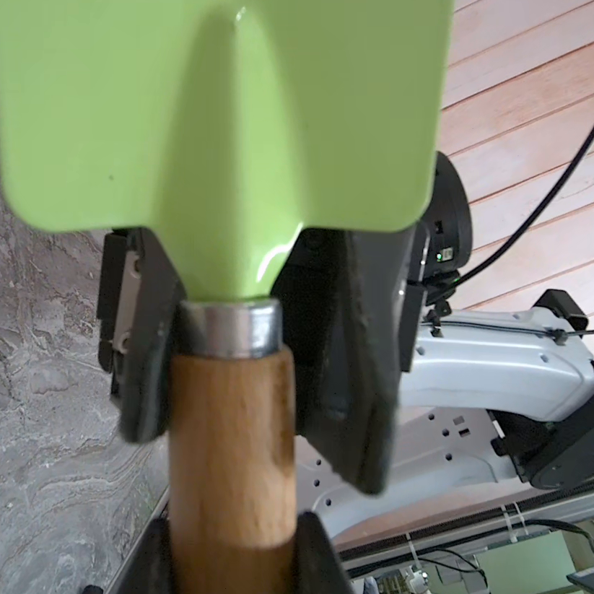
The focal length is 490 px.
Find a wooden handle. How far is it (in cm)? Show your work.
Pixel: (230, 397)
Endpoints: (169, 516), (295, 516)
Span in the image = 295 - 169 = 126 px
True span ≈ 2.0 cm
Distance = focal length * true span / span in the image = 490 * 2.0 / 126 = 7.8 cm
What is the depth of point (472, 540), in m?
0.71
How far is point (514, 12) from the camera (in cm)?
68.0
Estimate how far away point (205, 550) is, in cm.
7.3
